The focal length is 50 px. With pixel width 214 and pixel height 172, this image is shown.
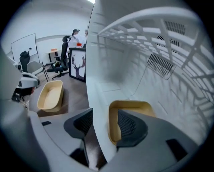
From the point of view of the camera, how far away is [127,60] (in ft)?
0.80

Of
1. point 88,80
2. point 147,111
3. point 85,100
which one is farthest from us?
point 88,80

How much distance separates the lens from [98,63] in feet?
0.78

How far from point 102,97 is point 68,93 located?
0.19 meters

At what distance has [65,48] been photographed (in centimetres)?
84.2

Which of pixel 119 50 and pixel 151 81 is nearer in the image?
pixel 151 81

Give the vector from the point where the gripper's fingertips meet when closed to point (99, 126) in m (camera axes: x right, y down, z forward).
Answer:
(-0.011, 0.067, 0.014)

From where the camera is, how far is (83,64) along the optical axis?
28.1cm

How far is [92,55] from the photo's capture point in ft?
0.67

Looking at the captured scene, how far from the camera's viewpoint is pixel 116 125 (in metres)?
0.13

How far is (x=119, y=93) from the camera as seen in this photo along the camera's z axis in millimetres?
235

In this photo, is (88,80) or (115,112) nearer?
(115,112)

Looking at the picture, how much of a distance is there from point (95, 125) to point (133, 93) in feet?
0.68

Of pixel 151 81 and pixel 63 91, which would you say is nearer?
pixel 151 81

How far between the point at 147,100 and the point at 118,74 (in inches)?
8.05

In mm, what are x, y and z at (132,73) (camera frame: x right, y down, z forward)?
(126, -50, 230)

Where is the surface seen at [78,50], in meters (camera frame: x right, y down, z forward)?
(-0.166, -0.200, 0.249)

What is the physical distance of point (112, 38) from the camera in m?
0.15

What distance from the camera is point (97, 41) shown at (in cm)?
16.9

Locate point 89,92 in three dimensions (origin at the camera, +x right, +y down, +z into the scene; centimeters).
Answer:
(-7.3, 3.3, 20.9)

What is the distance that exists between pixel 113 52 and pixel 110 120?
276 mm

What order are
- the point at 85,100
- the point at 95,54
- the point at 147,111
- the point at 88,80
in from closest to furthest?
1. the point at 147,111
2. the point at 95,54
3. the point at 85,100
4. the point at 88,80

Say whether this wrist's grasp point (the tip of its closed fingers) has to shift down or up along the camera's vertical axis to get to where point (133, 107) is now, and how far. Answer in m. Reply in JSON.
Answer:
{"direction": "down", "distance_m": 0.033}

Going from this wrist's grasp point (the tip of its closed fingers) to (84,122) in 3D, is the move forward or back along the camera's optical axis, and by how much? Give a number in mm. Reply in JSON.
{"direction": "back", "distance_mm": 43}

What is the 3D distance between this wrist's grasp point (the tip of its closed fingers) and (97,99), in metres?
0.09

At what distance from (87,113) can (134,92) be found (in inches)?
8.72

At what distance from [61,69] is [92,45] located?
1333 mm
